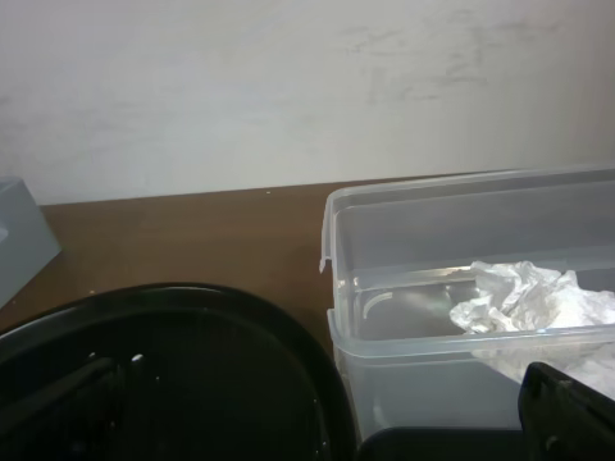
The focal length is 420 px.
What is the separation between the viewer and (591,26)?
1.637 ft

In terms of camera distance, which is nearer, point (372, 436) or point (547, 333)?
point (547, 333)

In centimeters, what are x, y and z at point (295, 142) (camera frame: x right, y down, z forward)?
(-1.8, -12.8, 60.9)

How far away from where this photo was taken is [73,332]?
0.392 metres

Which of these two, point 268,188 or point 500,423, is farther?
point 268,188

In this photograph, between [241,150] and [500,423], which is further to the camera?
[241,150]

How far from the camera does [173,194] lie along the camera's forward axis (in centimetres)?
67.0

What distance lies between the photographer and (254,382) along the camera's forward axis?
31.2 centimetres

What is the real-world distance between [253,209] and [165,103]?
0.651 ft

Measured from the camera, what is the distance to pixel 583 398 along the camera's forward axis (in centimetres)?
7.2

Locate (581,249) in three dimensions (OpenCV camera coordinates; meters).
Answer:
(0.252, 0.017, 0.373)

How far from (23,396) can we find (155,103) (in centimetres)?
41.2

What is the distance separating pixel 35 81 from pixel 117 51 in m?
0.138

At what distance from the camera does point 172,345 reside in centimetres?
35.9

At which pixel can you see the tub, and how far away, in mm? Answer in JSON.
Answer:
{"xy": [426, 346], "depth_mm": 187}

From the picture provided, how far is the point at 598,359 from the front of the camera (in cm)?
21.3

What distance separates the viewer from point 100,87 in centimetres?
59.7

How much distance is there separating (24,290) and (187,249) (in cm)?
18.4
